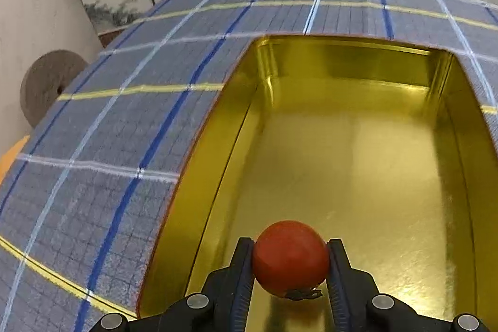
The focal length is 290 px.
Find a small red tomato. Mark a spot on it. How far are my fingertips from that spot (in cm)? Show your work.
Where the fingertips would meet: at (287, 246), depth ≈ 13.1 cm
Small red tomato: at (291, 256), depth ≈ 10.3 cm
Forward = object depth - fingertip depth = 10.3 - 13.1 = -2.8 cm
Right of the fingertips ≈ 0.1 cm
Down from the fingertips ≈ -0.3 cm
Distance = √(forward² + right² + down²) = √((-2.8)² + 0.1² + (-0.3)²) = 2.8 cm
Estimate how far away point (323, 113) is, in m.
0.235
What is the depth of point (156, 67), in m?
0.317
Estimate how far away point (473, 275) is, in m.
0.144
